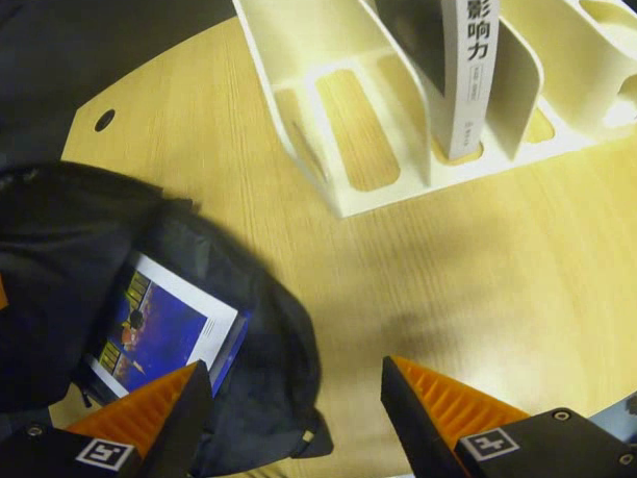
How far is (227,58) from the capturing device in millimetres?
423

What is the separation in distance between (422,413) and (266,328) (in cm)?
17.2

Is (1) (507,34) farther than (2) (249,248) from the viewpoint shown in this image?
No

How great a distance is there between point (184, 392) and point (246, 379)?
142mm

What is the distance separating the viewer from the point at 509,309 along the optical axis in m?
0.214

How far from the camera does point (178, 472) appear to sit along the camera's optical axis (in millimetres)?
77

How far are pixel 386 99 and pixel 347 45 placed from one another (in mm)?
92

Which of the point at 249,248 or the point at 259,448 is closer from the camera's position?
the point at 259,448

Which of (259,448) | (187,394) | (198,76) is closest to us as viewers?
(187,394)

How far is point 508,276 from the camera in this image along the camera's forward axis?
0.222 meters

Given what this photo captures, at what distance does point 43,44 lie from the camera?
0.344m

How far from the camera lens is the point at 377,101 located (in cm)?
31.1

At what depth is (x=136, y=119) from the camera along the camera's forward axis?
1.460 ft

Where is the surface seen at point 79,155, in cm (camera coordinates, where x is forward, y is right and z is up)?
(47.7, -42.8, 17.3)

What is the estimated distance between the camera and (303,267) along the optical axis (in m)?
0.279

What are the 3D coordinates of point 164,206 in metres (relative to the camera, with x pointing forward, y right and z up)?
(0.307, -0.152, 0.037)

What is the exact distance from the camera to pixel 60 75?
442 millimetres

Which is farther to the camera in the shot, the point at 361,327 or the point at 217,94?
the point at 217,94

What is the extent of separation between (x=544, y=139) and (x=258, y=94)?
1.055ft

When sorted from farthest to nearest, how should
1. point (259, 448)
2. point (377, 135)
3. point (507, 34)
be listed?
point (377, 135)
point (259, 448)
point (507, 34)

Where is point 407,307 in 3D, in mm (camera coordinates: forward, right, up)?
(241, 68, -58)

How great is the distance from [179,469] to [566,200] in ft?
1.029

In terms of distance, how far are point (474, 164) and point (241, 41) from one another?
41.3cm
